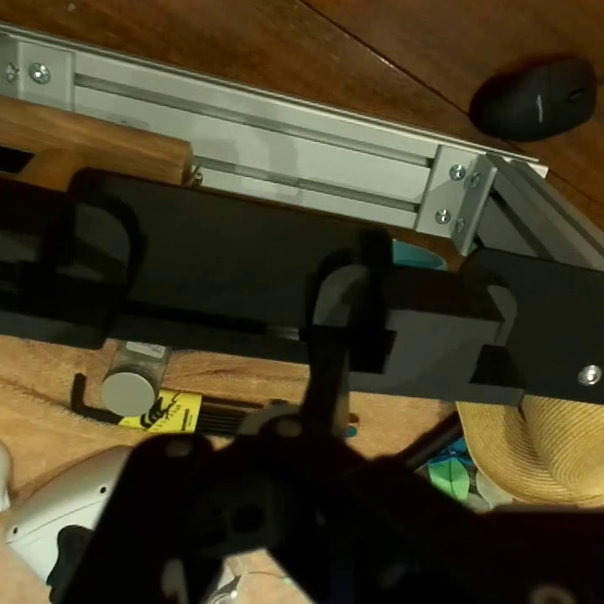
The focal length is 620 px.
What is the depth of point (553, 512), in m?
0.094
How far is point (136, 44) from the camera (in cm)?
46.8
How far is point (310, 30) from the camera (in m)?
0.482
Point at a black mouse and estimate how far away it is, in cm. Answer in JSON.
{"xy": [533, 103], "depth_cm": 50.8}
